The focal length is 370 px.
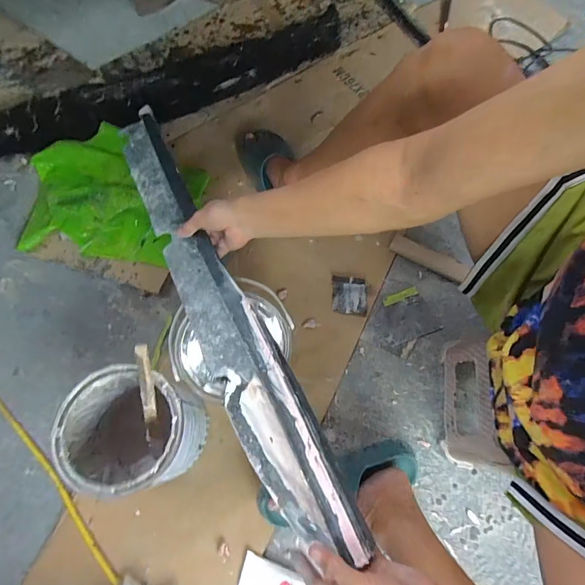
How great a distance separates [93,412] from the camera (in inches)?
21.96

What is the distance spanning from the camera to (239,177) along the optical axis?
845 mm

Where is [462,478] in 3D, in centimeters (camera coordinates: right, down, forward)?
(30.3, 33.1, 65.4)

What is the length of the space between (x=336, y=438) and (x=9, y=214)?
0.848 meters

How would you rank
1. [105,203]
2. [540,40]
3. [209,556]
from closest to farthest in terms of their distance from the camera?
[209,556]
[105,203]
[540,40]

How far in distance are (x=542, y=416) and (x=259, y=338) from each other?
1.044ft

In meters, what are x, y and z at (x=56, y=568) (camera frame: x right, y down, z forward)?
(-0.380, 0.443, 0.590)

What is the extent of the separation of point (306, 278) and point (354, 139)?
0.299 meters

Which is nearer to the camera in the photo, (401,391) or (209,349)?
(209,349)

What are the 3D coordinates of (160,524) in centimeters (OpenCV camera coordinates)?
(-22.0, 38.5, 61.1)

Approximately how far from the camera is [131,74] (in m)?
0.969

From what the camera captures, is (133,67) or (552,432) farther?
(133,67)

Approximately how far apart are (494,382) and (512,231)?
0.194 m

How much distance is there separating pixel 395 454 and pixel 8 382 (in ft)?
2.342

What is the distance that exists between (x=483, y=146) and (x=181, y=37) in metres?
1.041

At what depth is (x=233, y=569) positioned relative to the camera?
0.591 meters

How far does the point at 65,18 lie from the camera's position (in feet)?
3.381

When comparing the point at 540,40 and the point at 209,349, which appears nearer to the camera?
the point at 209,349

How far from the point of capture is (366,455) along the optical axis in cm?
59.9

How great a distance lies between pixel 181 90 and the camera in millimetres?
953

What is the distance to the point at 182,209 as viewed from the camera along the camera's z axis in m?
0.591

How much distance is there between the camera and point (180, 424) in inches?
18.96

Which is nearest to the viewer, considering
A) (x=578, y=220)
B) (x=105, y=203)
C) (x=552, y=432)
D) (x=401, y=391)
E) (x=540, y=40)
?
(x=552, y=432)
